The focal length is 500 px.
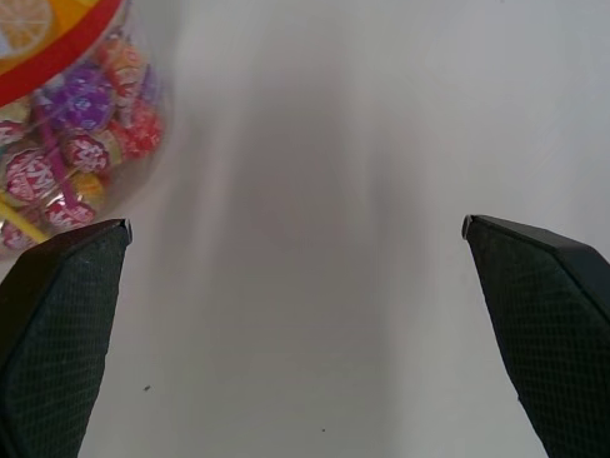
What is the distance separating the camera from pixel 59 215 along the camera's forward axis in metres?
0.167

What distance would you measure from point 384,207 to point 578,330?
0.126 meters

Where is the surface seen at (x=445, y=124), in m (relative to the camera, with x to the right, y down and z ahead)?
(0.061, -0.046, 0.215)

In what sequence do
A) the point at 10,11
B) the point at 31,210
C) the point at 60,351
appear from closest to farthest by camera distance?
the point at 60,351 → the point at 10,11 → the point at 31,210

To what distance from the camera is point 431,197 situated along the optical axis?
0.644ft

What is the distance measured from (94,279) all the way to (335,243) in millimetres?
116

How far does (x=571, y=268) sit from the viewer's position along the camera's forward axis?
0.241 ft

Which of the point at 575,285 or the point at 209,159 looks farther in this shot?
the point at 209,159

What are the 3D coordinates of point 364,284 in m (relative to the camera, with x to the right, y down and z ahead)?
(0.021, 0.020, 0.178)

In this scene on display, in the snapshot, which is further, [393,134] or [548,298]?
[393,134]

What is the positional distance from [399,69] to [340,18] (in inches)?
1.79

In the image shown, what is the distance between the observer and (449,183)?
7.87 inches

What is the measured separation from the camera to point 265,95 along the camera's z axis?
0.222 m

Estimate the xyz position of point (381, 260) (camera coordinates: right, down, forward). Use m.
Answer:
(0.028, 0.011, 0.183)

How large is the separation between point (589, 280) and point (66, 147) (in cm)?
14.7

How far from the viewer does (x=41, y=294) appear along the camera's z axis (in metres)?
0.065

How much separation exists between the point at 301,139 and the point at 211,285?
0.075 meters

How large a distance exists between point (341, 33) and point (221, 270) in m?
0.138

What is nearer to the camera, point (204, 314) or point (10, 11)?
point (10, 11)

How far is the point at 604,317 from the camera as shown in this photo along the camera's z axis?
0.066m

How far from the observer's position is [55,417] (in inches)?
2.60

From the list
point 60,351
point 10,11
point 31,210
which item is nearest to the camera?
point 60,351

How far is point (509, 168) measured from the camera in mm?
205
